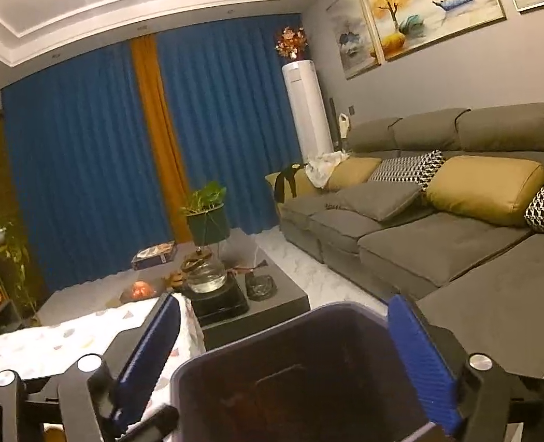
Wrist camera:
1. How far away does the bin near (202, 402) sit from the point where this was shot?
It's about 0.31 m away.
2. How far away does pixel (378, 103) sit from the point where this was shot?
It's about 2.49 m away.
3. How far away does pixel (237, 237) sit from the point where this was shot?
It's about 1.91 m away.
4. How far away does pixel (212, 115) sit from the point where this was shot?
It's about 3.13 m away.
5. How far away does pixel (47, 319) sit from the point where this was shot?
It's about 2.18 m away.
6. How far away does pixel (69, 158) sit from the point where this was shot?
It's about 2.76 m away.
